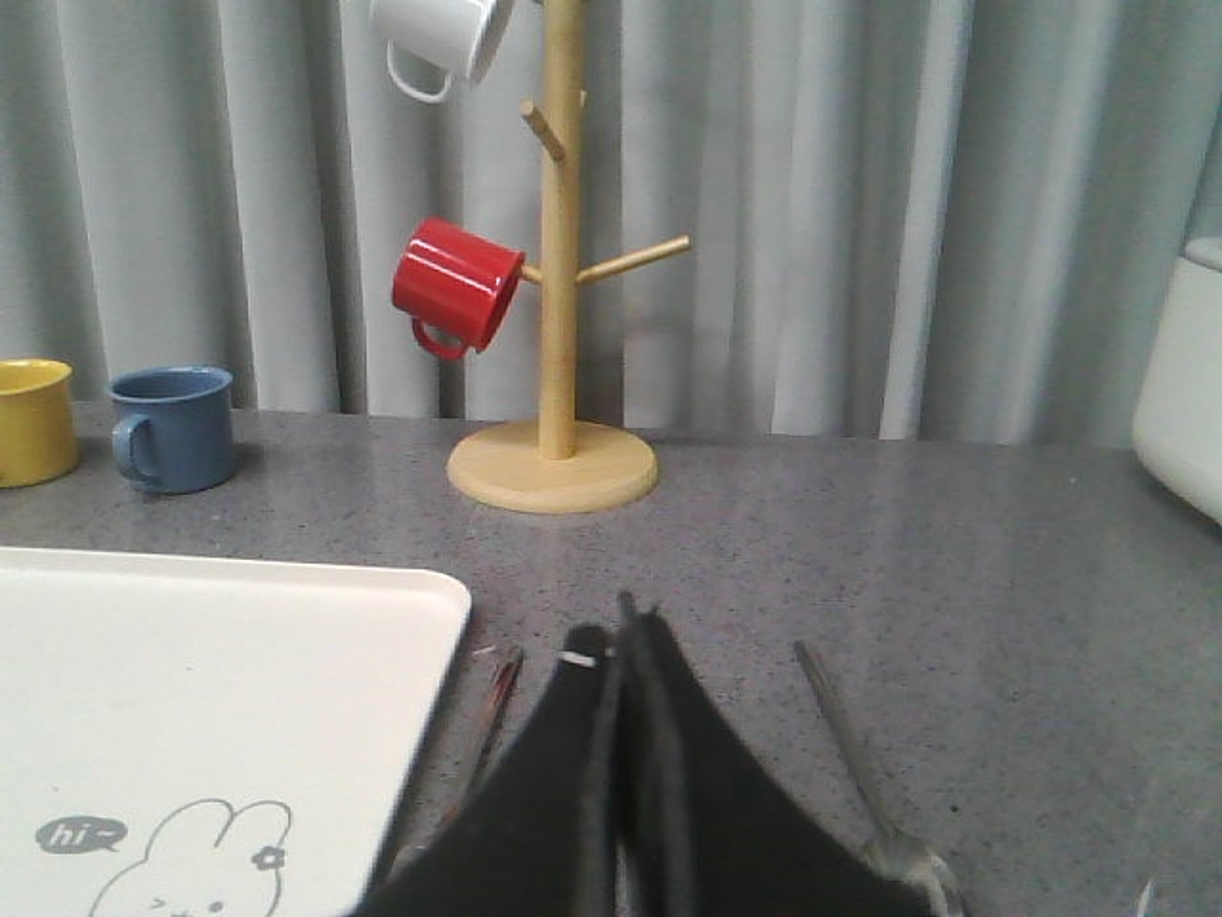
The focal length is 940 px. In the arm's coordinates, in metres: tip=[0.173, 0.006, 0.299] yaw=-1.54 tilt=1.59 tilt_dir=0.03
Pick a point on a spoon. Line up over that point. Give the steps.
Spoon: pixel (898, 854)
Where the gripper would land: below the picture
Gap right in the picture ≈ 0.095 m
Gap up in the picture ≈ 0.173 m
Picture right, in the arm's axes = (cos(yaw), sin(yaw)) = (cos(-1.54), sin(-1.54)) = (0.031, -1.000)
Picture up, in the arm's axes = (-sin(yaw), cos(yaw)) = (1.000, 0.031)
Move = gap right · picture right + gap up · picture up = 0.095 · (0.031, -1.000) + 0.173 · (1.000, 0.031) = (0.176, -0.090) m
Goal = tip + move = (0.173, 0.006) + (0.176, -0.090) = (0.349, -0.084) m
Length of the move = √(0.176² + (-0.090)²) = 0.198 m
Lined up before the move (within 0.02 m)? 0.198 ≥ 0.02, so no
